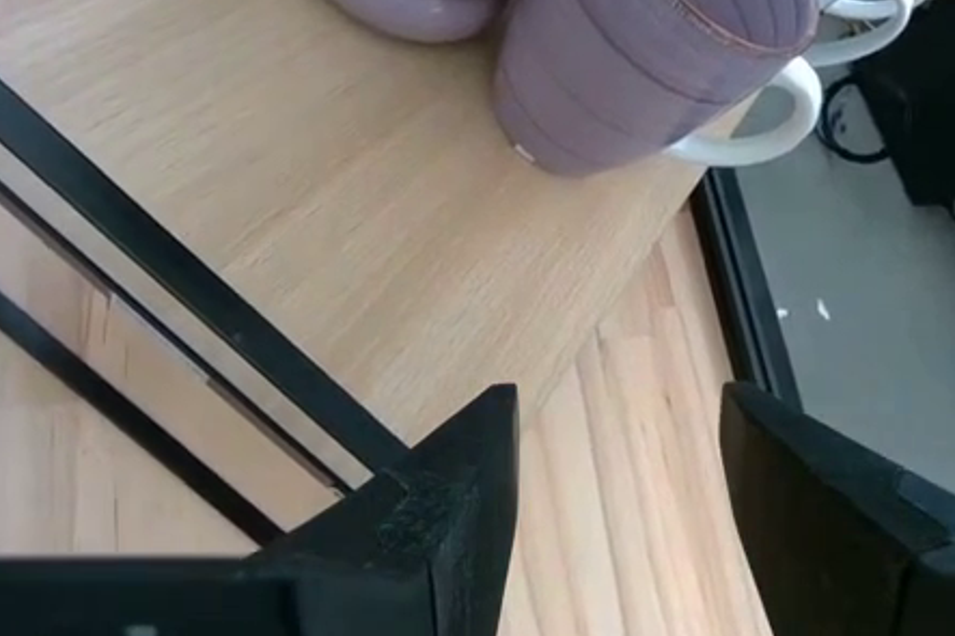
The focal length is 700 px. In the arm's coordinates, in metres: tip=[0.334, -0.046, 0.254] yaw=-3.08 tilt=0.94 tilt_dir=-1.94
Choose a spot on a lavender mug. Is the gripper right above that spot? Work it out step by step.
Lavender mug: at (665, 5)
Spot straight below the gripper: (393, 516)
Offset right in the picture ≈ 0.032 m
Offset up in the picture ≈ 0.125 m
Picture right, in the arm's axes = (cos(yaw), sin(yaw)) = (cos(-3.08), sin(-3.08)) = (-0.998, -0.062)
Picture up, in the arm's axes = (-sin(yaw), cos(yaw)) = (0.062, -0.998)
Move = offset right × picture right + offset up × picture up = 0.032 × (-0.998, -0.062) + 0.125 × (0.062, -0.998) = (-0.024, -0.127) m
Target = tip + move = (0.334, -0.046) + (-0.024, -0.127) = (0.310, -0.173) m
Distance to move = √((-0.024)² + (-0.127)²) = 0.129 m
Lined up (within 0.02 m)? 0.129 ≥ 0.02, so no
